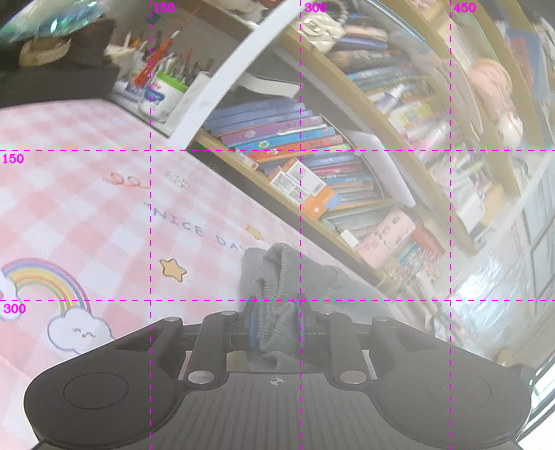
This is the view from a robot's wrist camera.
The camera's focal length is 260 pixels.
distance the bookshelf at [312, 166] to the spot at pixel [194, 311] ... 490mm
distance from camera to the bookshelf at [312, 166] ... 592mm
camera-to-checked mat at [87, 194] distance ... 180mm
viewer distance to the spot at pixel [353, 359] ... 65mm
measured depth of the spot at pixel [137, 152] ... 311mm
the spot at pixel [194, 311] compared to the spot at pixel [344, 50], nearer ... the spot at pixel [194, 311]
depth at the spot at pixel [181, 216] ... 272mm
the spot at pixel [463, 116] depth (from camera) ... 518mm
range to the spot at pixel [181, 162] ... 397mm
